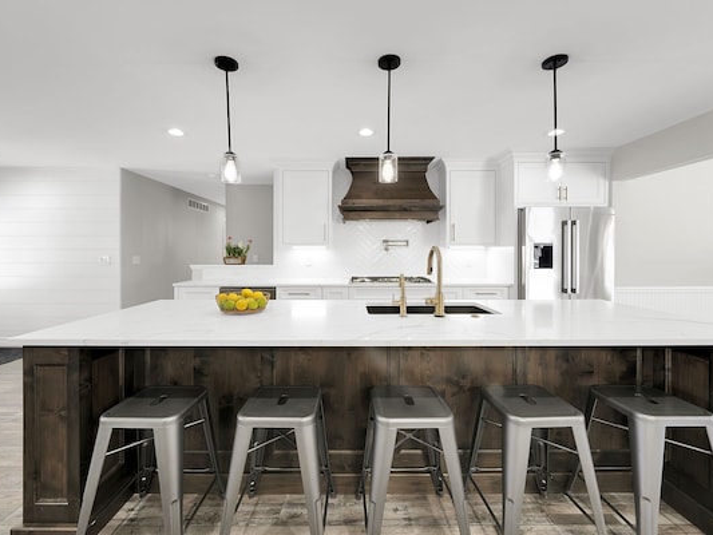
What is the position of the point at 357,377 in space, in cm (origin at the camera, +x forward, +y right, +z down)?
(204, 1, 54)

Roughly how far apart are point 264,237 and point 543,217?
13.6 ft

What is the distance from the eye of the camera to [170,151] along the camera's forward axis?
4414 millimetres

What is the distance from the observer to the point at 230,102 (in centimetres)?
297

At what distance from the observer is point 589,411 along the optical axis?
1.94m

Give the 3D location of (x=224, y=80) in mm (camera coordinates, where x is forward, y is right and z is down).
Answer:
(2634, -833, -1176)

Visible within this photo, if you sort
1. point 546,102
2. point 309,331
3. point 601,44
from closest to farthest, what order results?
point 309,331, point 601,44, point 546,102

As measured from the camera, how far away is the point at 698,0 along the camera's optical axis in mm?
1761

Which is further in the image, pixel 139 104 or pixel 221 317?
pixel 139 104

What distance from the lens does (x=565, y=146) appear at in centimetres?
411

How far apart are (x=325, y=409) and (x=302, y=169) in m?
3.29

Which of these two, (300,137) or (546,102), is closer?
(546,102)

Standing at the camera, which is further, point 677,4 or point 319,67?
point 319,67

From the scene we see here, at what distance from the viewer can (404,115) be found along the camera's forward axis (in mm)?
3215

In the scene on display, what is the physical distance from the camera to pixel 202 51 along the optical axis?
2247 mm

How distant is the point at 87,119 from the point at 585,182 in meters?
4.64

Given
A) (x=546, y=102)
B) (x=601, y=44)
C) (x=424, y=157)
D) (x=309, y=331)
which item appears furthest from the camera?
(x=424, y=157)

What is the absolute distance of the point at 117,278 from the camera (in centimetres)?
528

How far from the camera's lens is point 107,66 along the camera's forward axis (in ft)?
8.00

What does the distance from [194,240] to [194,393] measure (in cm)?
648

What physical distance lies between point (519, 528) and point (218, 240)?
866 cm

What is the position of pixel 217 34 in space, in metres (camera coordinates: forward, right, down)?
(2.07, -0.69, -1.16)

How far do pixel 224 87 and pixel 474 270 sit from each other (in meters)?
3.54
